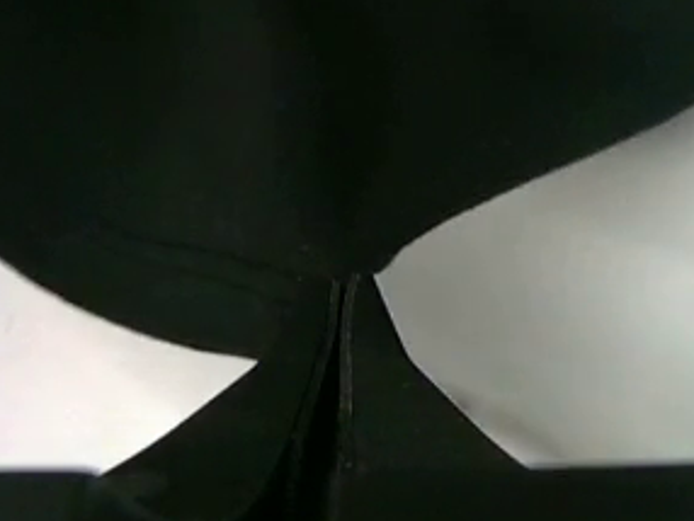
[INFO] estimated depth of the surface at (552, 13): 11.3 inches
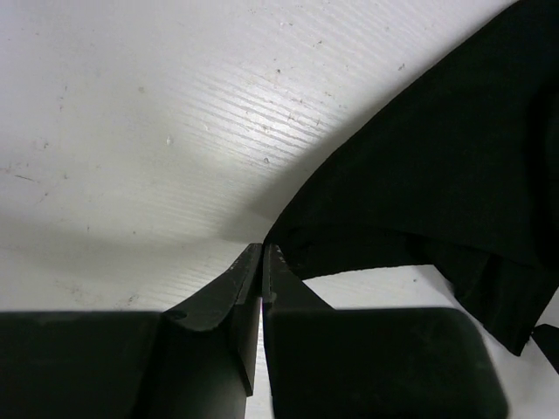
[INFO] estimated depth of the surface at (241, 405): 3.2 inches
